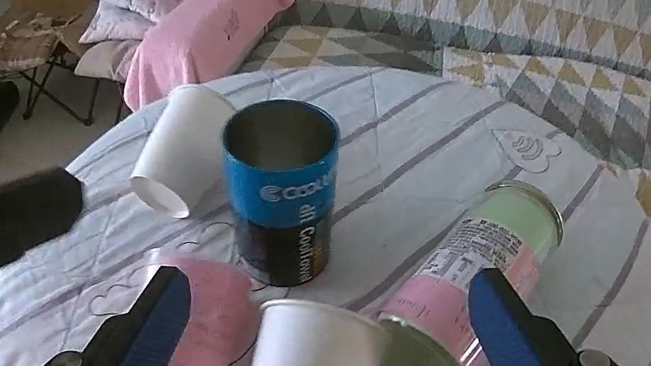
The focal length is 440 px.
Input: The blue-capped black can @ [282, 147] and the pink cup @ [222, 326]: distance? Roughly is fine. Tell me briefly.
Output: Estimated: 11 cm.
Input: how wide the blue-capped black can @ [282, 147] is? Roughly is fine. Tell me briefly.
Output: About 6 cm across.
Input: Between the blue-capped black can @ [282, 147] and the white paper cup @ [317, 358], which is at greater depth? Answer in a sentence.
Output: My answer is the blue-capped black can.
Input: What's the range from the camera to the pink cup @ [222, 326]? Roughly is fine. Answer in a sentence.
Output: It's about 22 cm away.
